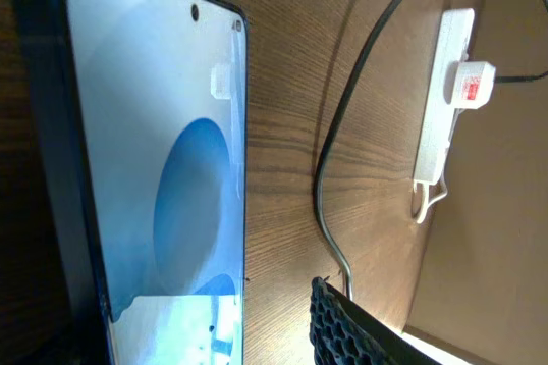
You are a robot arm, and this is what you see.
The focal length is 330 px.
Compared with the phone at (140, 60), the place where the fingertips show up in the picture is lower.
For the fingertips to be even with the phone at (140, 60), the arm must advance 0.7 cm.
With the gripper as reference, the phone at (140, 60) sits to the left.
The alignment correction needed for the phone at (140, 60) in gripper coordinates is 1.8 cm left and 6.4 cm up.
